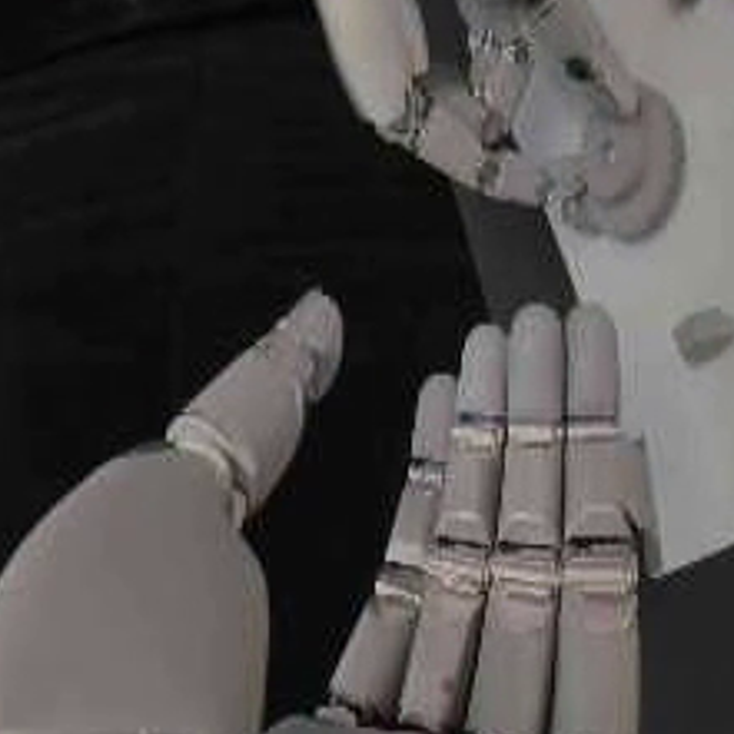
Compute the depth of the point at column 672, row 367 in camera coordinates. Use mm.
Roughly 181 mm.

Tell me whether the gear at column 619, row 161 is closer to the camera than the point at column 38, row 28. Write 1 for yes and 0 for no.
1

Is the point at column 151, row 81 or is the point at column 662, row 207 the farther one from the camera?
The point at column 151, row 81.

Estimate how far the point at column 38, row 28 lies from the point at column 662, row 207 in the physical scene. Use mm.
Roughly 1606 mm.

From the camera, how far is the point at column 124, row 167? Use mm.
Roughly 878 mm.

